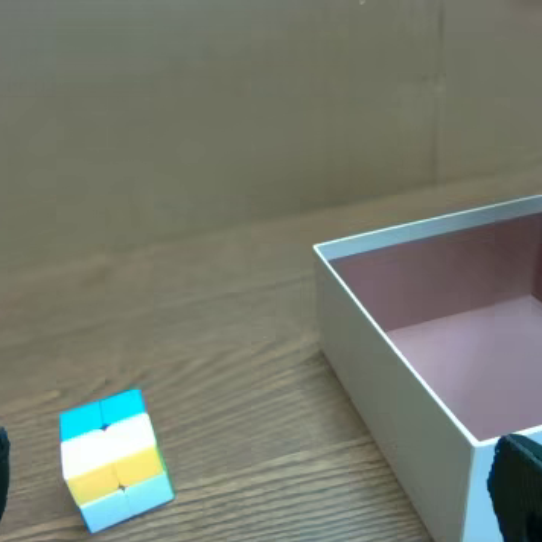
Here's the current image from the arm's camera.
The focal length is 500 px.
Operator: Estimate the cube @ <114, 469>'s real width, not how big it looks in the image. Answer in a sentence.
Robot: For the cube @ <114, 469>, the width is 4.8 centimetres.
